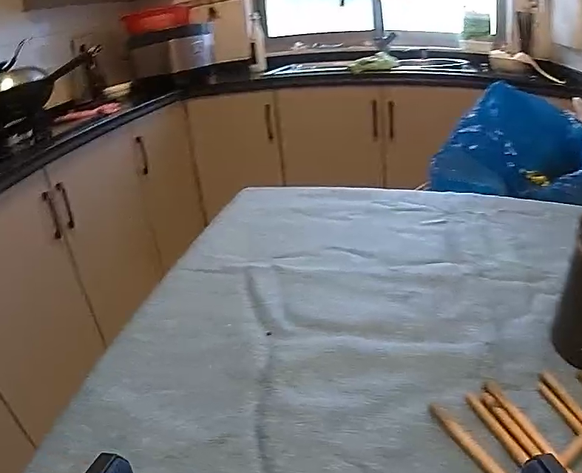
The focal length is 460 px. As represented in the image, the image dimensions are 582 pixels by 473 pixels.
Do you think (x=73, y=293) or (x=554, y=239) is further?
(x=73, y=293)

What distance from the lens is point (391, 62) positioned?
1481mm

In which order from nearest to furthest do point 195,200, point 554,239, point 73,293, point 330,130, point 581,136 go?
point 554,239, point 581,136, point 73,293, point 330,130, point 195,200

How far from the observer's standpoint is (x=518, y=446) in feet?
0.749

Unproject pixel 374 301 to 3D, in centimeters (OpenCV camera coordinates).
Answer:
(7.2, 5.5, 38.7)

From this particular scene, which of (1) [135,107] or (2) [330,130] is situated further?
(2) [330,130]

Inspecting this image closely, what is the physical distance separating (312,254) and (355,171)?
118.0 centimetres

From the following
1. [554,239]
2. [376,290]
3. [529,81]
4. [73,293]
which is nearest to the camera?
[376,290]

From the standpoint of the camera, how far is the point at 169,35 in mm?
1506

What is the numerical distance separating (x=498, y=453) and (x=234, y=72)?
1.920 meters

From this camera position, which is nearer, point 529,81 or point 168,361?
point 168,361

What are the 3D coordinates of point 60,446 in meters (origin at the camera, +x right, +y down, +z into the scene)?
(-0.165, 0.137, 0.263)

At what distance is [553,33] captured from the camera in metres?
1.482

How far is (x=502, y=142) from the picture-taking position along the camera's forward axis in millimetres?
798

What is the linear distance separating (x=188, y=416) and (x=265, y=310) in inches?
5.06

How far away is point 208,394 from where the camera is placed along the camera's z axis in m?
0.303

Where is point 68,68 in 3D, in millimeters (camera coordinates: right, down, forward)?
(-623, -499, 1118)

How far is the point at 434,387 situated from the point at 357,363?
0.059 m

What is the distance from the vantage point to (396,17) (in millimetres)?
1893

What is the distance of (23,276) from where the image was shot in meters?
0.935

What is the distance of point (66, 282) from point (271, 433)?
1004 mm

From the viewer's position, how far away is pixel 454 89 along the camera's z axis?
1.390m

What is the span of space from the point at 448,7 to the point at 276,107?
3.229 feet
